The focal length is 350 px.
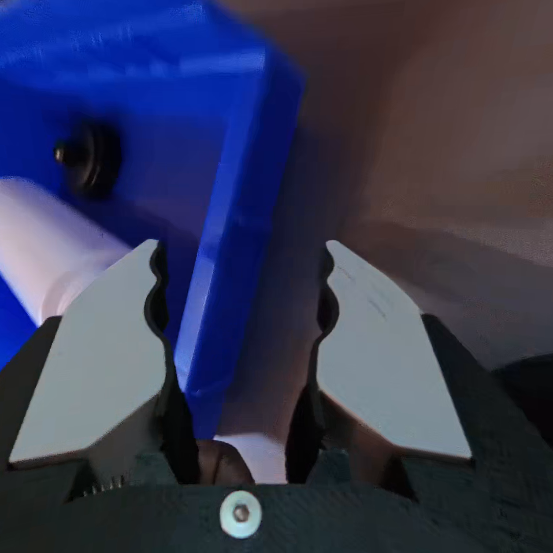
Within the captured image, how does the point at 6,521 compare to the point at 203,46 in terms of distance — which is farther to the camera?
the point at 203,46

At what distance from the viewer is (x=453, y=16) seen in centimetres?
14.1

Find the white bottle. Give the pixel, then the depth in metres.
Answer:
(36, 241), 0.193 metres

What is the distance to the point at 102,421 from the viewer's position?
0.207 ft

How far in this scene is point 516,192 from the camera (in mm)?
129

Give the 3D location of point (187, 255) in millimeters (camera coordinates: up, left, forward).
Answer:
(13, 59, 223)

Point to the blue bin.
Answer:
(78,103)

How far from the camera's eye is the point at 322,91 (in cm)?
17.2

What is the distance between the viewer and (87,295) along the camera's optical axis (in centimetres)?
9.3

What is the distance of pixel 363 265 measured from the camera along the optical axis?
0.367ft

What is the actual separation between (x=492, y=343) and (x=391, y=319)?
0.206 ft

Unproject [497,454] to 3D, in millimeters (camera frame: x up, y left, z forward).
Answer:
(-30, -37, 65)

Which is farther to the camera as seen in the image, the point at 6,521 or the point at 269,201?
the point at 269,201

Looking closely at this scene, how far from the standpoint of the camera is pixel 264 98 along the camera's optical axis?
133 millimetres

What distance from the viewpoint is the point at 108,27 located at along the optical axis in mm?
145

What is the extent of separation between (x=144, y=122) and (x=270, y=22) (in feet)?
0.379

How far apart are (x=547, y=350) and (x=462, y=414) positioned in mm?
75

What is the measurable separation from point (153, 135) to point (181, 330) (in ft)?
0.534
